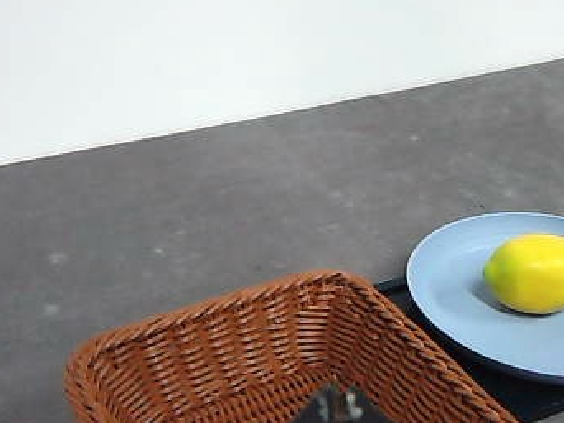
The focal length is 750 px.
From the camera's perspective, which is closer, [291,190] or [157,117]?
[291,190]

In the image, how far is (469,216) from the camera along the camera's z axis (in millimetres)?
676

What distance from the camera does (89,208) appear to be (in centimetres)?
70.2

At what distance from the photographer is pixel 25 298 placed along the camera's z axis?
1.920 feet

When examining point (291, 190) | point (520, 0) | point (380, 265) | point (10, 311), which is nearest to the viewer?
point (10, 311)

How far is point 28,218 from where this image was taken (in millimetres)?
689

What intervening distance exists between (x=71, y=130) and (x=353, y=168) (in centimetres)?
29.2

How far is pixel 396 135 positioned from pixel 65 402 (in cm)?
47.8

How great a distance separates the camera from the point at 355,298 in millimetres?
482

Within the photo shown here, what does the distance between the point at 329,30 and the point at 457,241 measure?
355 millimetres

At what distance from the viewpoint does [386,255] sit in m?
0.623

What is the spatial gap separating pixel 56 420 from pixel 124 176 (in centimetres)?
32.8

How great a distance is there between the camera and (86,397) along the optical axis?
0.398 m

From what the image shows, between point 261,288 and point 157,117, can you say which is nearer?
point 261,288

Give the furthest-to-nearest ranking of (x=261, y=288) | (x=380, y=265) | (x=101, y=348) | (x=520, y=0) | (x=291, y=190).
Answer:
1. (x=520, y=0)
2. (x=291, y=190)
3. (x=380, y=265)
4. (x=261, y=288)
5. (x=101, y=348)

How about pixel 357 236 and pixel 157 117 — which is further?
pixel 157 117

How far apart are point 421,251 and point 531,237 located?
0.296 ft

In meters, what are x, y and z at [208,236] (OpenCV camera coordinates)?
(-0.064, 0.022, 0.658)

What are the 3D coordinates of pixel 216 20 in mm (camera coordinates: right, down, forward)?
(-67, -199, 805)

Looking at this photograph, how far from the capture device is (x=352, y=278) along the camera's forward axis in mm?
488

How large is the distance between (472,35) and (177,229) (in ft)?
1.619

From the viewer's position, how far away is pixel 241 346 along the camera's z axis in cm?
47.7

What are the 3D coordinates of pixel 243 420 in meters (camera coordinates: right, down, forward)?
(-0.024, 0.128, 0.452)
